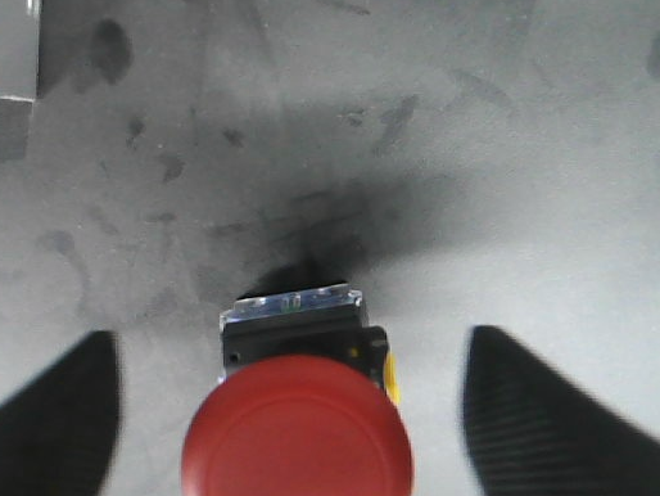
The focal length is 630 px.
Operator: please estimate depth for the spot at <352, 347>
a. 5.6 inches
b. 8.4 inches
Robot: a. 5.6 inches
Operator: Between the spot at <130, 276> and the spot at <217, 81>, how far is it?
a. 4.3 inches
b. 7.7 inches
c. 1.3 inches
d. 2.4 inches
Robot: d. 2.4 inches
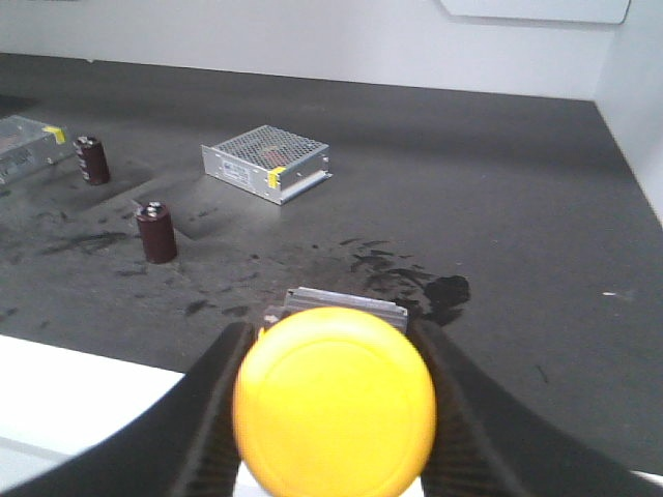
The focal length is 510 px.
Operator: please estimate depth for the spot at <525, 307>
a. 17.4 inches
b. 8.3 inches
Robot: a. 17.4 inches
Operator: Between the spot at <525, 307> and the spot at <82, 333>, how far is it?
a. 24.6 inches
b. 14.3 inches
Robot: b. 14.3 inches
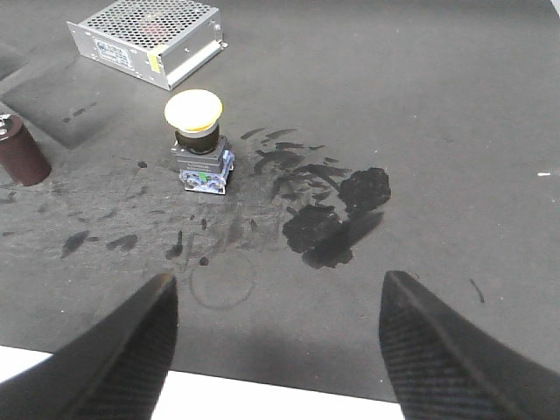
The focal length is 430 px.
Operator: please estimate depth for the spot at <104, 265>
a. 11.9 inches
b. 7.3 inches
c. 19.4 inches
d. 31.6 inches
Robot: a. 11.9 inches
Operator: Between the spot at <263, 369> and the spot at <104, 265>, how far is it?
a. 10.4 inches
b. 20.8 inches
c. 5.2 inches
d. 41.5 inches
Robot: c. 5.2 inches
